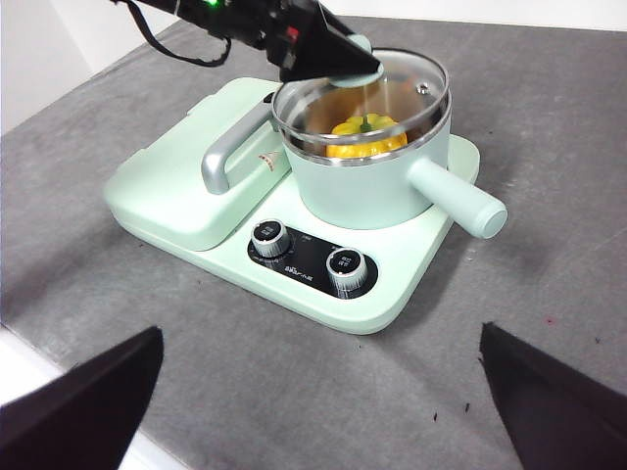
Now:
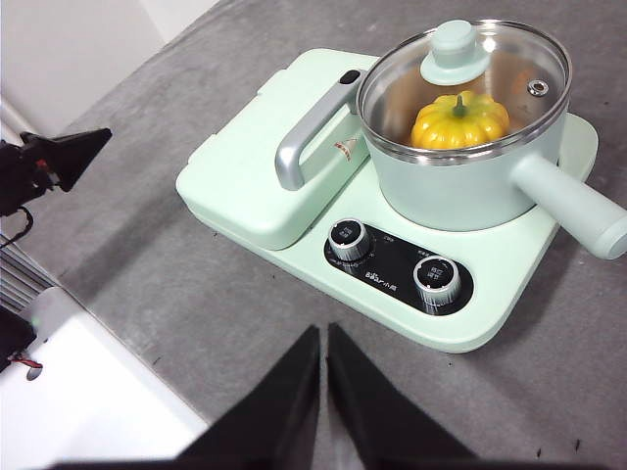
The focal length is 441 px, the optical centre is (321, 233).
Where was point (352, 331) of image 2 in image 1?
[273, 326]
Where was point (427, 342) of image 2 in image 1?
[339, 323]
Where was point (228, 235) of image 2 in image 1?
[154, 241]
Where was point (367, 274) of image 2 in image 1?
[287, 268]
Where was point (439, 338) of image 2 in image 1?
[348, 317]
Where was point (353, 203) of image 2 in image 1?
[274, 207]
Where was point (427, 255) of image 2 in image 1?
[339, 248]
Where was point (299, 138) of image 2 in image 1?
[224, 146]
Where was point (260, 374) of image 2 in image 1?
[182, 371]
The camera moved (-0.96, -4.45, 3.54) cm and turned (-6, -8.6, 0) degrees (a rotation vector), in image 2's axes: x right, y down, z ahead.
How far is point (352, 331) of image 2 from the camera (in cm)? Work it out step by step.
Match in image 1: (273, 326)
Lens distortion: small
With the camera's turn undone = (273, 326) rotated by (6, 8.6, 0) degrees = (340, 278)
Shift in y = 278 - 331 = -53 px
Pixels from centre = 278 - 233 = 45 px
Depth = (focal length × move down - pixels from centre × move ahead) / shift = (441 × (-4.45) - 45 × 3.54) / (-53) = (-1962.45 - 159.3) / (-53) = -2121.75 / (-53) = 40.0 cm
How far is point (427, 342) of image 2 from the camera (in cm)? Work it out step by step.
Match in image 1: (339, 323)
Lens distortion: small
With the camera's turn undone = (339, 323) rotated by (6, 8.6, 0) degrees = (405, 277)
Shift in y = 277 - 342 = -65 px
Pixels from centre = 277 - 233 = 44 px
Depth = (focal length × move down - pixels from centre × move ahead) / shift = (441 × (-4.45) - 44 × 3.54) / (-65) = (-1962.45 - 155.76) / (-65) = -2118.21 / (-65) = 32.6 cm
